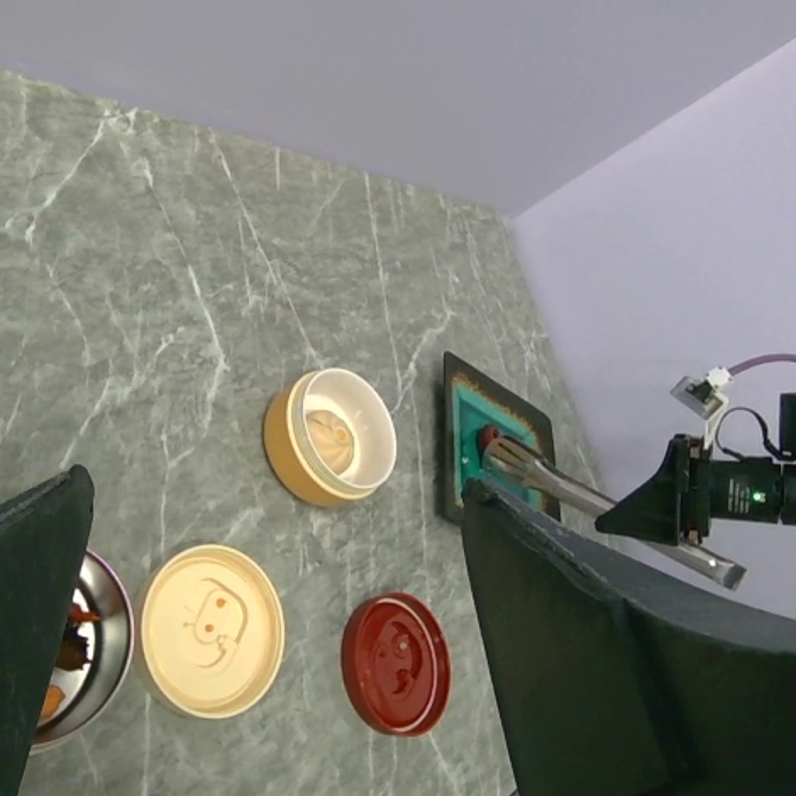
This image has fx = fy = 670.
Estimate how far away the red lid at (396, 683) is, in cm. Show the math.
Real span: about 11.4 cm
Edges: (396, 593), (396, 734)
Apparent span = 734 - 593 = 141 px
Distance = focal length * real span / apparent span = 670 * 11.4 / 141 = 54.2 cm
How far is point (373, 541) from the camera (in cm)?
61.7
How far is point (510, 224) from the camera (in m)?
1.08
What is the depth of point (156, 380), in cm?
52.6
